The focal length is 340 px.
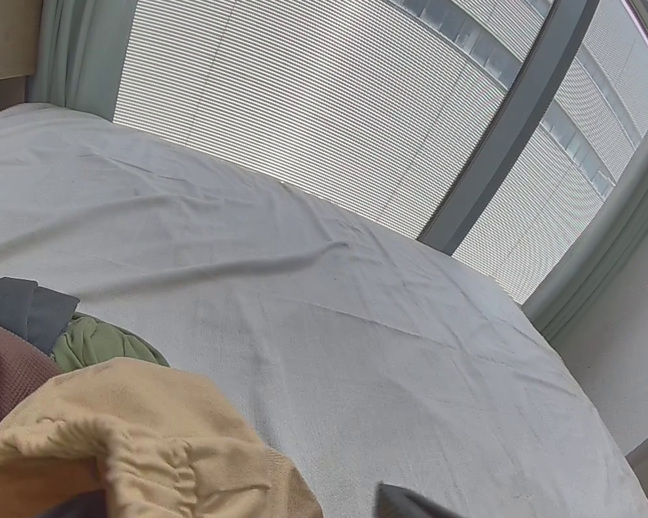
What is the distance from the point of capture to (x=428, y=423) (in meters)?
0.424

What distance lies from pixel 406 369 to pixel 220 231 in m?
0.376

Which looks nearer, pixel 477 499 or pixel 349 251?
pixel 477 499

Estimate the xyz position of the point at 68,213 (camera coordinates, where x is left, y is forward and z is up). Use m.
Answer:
(0.347, 0.389, 0.078)

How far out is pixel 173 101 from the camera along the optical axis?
985 millimetres

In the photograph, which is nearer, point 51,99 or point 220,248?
point 220,248

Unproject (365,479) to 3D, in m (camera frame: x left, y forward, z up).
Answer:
(-0.051, 0.297, -0.213)

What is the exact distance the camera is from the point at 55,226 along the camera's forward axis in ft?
1.157

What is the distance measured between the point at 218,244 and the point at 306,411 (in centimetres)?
30.4

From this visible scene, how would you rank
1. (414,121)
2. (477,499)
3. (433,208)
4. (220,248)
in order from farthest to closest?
(433,208) → (414,121) → (220,248) → (477,499)

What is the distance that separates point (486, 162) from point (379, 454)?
1349mm

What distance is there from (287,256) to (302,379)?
0.910 feet

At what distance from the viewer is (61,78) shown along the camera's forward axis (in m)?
0.737

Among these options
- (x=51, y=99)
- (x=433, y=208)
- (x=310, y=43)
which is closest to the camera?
(x=51, y=99)

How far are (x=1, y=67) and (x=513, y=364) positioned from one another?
57.12 inches

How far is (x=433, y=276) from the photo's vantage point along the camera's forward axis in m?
1.034

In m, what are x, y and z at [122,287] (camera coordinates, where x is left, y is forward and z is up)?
(0.221, 0.333, -0.026)

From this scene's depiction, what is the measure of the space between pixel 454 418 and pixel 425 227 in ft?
3.828

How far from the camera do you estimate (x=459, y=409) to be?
1.621 feet

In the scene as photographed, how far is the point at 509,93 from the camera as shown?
4.343ft

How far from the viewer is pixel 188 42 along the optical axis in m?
0.919

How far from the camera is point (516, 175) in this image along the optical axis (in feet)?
4.626
